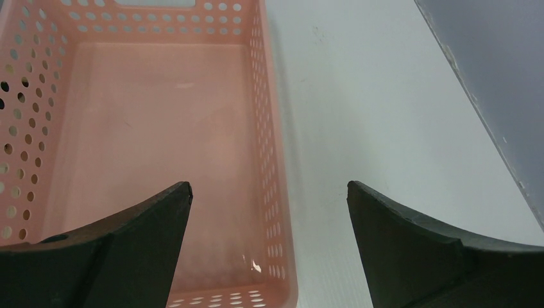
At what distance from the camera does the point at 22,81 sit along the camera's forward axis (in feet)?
0.733

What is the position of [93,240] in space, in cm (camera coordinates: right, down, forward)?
(-4.6, 2.2, 7.2)

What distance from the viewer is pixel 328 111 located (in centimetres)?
31.9

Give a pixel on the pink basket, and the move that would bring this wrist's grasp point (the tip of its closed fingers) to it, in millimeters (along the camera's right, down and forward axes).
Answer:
[272,128], offset (3, -37, 66)

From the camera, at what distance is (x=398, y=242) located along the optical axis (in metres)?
0.091

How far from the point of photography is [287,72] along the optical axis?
33.1 centimetres

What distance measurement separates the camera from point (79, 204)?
0.247 m

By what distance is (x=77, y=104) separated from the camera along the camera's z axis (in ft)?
0.920

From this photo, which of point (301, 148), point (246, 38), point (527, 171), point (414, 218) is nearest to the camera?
point (414, 218)

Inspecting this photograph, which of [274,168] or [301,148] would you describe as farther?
[301,148]

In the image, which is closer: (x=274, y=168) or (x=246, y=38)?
(x=274, y=168)

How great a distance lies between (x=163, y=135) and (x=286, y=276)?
0.605 ft

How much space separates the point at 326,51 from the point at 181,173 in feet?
0.763

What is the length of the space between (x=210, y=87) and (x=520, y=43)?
15.20 inches

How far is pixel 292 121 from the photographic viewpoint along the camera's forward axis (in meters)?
0.307

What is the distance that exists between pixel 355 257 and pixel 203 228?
0.480 feet

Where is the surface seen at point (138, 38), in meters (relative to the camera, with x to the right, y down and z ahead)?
(-0.148, -0.130, 0.308)

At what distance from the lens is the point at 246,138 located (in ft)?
0.955
